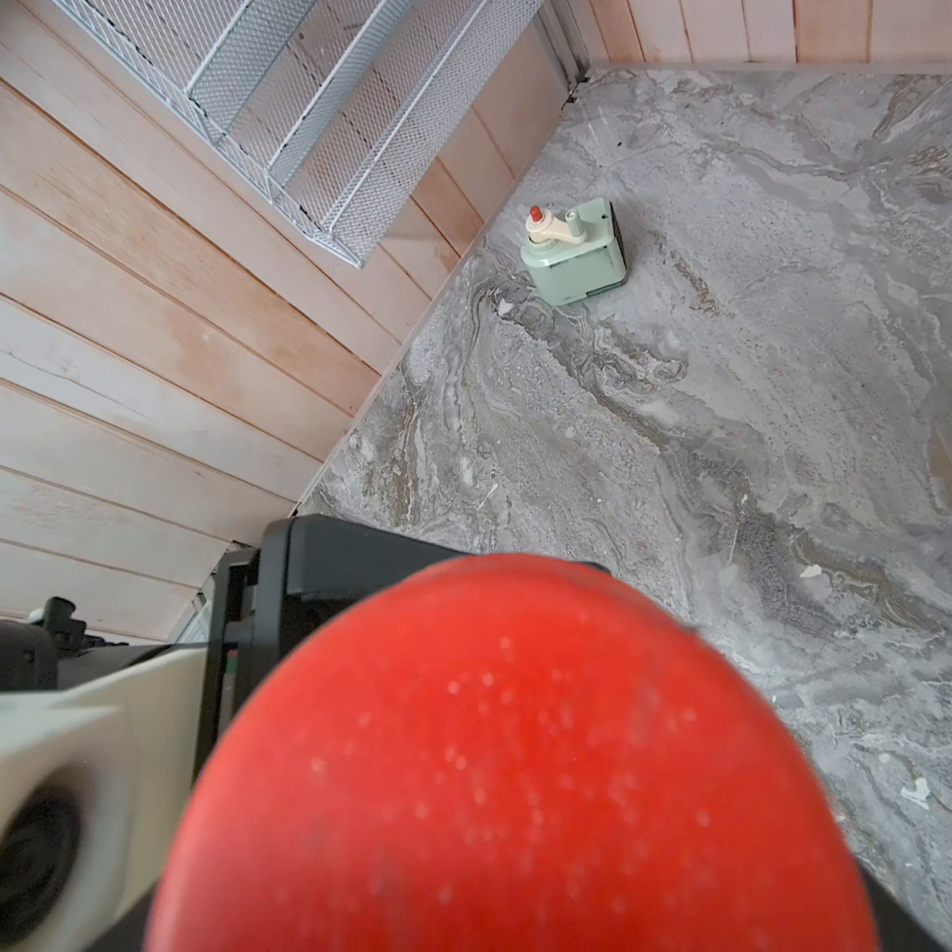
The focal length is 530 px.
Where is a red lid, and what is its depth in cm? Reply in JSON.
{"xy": [610, 778], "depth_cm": 5.4}
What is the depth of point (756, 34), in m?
0.511
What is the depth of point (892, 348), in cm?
36.8
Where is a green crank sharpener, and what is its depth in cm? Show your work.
Position in the image: (573, 249)
Opposite edges: (522, 260), (620, 241)
Size in pixels = sqrt((620 - 522)**2 + (260 - 241)**2) = 100 px
Physical size ~ 8.9 cm
Depth = focal length * physical size / size in pixels = 530 * 8.9 / 100 = 47.2 cm
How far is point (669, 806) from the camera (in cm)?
5.3
